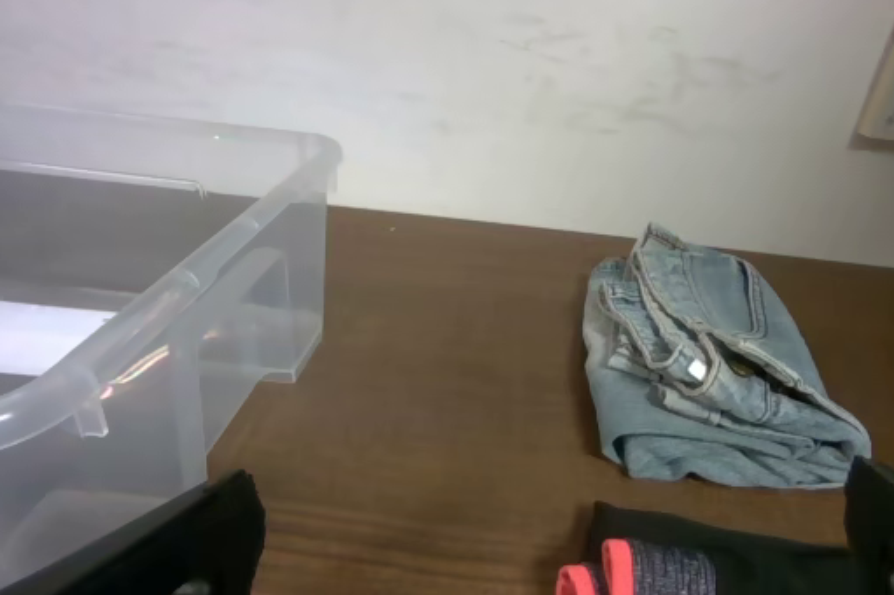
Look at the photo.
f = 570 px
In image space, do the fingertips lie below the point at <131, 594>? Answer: No.
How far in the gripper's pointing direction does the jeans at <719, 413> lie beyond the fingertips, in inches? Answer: 8.6 inches.
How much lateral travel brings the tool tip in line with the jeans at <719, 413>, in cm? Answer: 11.6 centimetres to the right.
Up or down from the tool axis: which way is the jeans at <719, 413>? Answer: Down.
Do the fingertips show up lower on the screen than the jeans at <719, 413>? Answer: Yes.
